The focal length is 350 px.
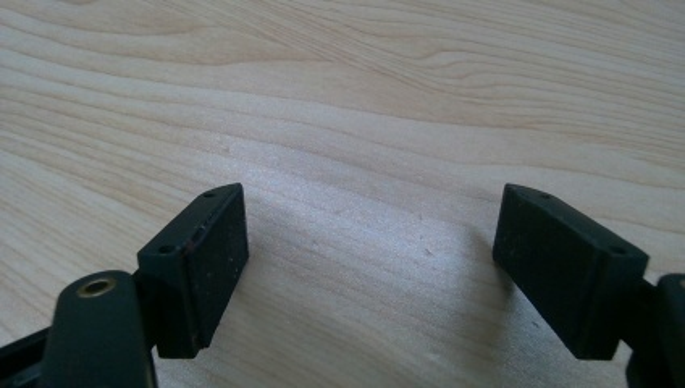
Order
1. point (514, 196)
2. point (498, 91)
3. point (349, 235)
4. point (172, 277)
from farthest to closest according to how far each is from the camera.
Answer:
point (498, 91) → point (349, 235) → point (514, 196) → point (172, 277)

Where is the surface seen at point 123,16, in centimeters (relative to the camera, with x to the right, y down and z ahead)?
(-9.6, -7.8, 15.3)

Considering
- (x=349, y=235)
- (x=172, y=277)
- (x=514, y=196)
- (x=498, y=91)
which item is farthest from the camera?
(x=498, y=91)

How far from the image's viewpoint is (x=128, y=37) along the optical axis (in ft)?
0.482

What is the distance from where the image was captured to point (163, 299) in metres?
0.062

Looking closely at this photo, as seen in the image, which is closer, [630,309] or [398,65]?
[630,309]

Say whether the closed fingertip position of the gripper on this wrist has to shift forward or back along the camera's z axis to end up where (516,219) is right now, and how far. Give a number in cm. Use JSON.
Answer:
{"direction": "back", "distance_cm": 3.0}

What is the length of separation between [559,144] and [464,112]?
0.113 feet

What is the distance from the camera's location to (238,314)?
0.314 ft

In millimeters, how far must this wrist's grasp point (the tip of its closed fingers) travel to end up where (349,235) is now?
11

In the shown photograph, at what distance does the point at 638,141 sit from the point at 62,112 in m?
0.208

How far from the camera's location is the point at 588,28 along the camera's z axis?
5.90 inches

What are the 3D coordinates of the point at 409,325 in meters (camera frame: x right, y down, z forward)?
(0.018, 0.036, 0.095)

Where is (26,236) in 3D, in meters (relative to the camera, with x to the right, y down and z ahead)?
(-0.096, 0.013, 0.106)

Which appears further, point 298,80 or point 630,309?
point 298,80

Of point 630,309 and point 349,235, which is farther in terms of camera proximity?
point 349,235

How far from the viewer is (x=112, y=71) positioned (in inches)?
5.42

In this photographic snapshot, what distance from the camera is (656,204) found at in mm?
111

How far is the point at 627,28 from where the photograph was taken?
0.150m

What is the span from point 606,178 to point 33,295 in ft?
0.586

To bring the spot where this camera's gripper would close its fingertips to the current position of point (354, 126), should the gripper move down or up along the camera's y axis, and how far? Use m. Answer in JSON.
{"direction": "up", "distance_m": 0.030}

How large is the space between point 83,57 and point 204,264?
129 millimetres

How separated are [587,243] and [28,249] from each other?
0.472 feet

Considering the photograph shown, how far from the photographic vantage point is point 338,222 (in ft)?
0.355

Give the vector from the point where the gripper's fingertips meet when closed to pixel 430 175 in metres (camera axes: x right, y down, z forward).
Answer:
(0.020, -0.013, 0.004)

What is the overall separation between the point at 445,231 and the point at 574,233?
4.3 centimetres

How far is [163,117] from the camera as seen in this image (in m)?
0.127
